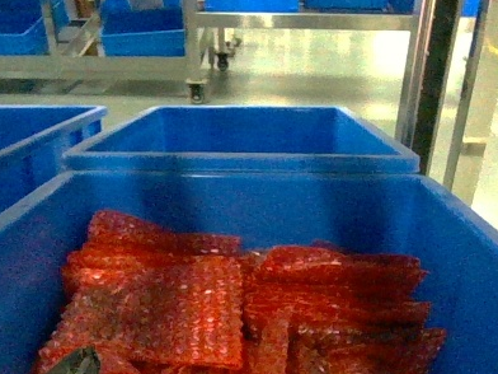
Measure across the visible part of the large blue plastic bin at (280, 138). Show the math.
Actual span ≈ 35.6 cm
Edges: (92, 137), (394, 140)
Span in the image = √((394 - 92)² + (140 - 137)²) = 302 px
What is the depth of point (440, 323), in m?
0.392
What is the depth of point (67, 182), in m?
0.458
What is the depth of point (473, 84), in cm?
70.5
